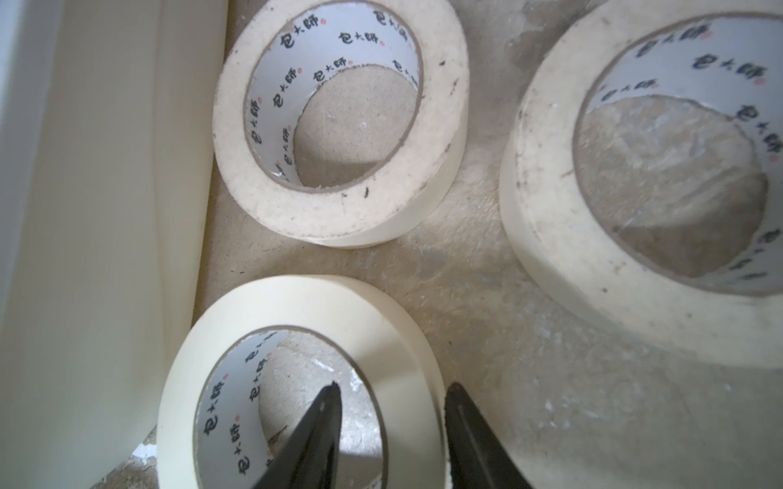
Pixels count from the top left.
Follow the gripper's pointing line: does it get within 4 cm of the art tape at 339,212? no
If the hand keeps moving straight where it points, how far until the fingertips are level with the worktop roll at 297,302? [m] 0.023 m
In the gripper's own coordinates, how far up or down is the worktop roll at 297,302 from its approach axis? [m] up 0.021 m
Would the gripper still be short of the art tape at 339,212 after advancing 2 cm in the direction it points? yes
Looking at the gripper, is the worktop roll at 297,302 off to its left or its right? left
